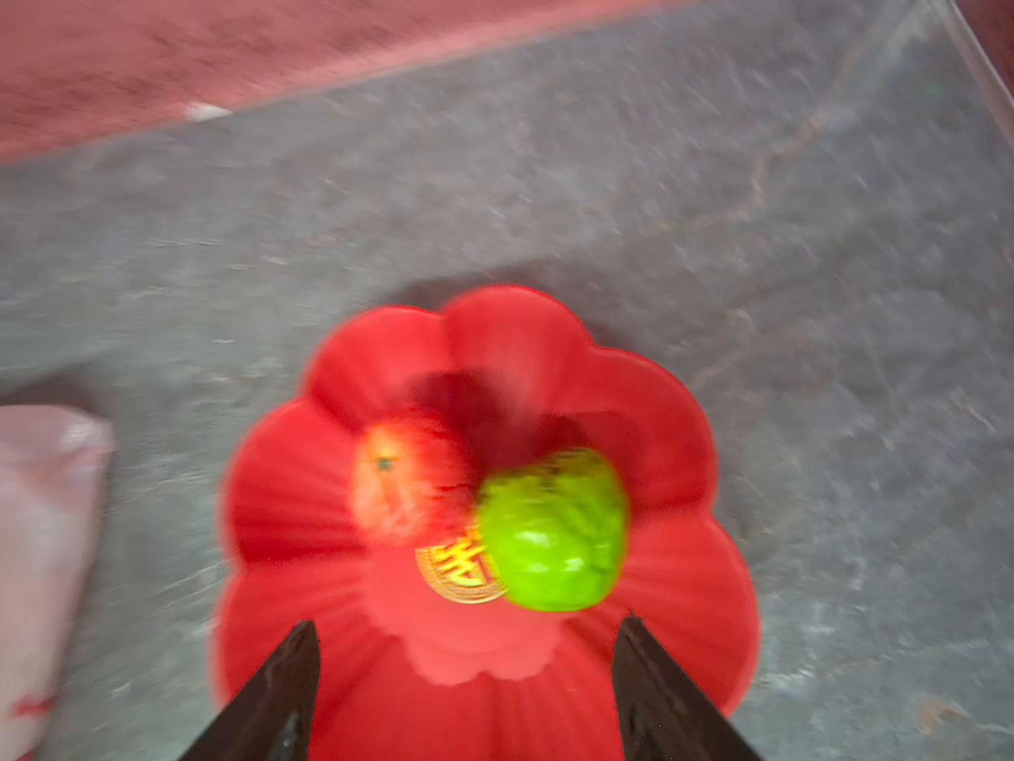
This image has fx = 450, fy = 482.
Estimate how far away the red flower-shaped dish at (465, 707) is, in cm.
21.2
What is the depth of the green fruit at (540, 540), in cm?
19.8
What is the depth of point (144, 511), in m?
0.301
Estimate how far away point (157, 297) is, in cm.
35.3
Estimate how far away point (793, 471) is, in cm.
24.4
